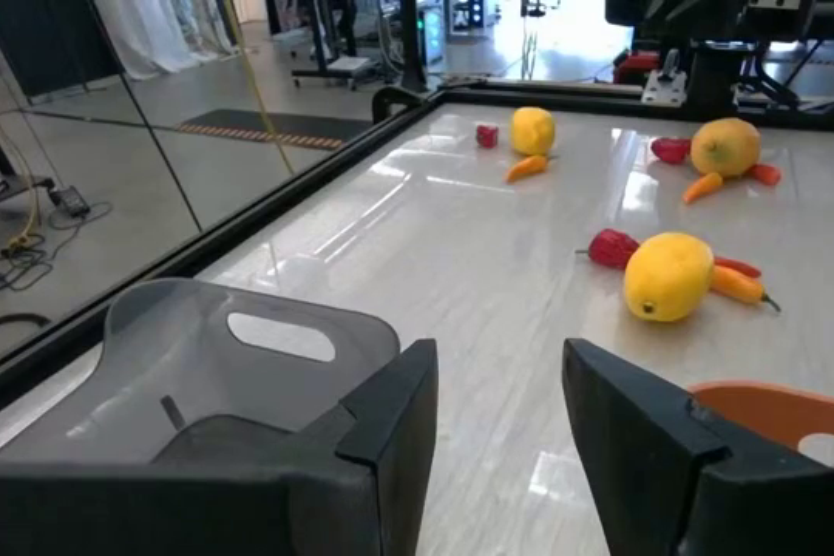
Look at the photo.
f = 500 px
Input: The thin orange carrot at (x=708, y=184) lands on which side, left or right, if the image is flipped top-to-bottom?
A: left
B: right
Output: B
Input: Gust hitting the thin orange carrot on its outward-facing side: would it move left or right in the photo?
A: right
B: left
Output: B
Input: If the yellow fruit at (x=671, y=264) gets towed away from the middle of the image, which side goes first, right or left?
A: left
B: right
Output: B
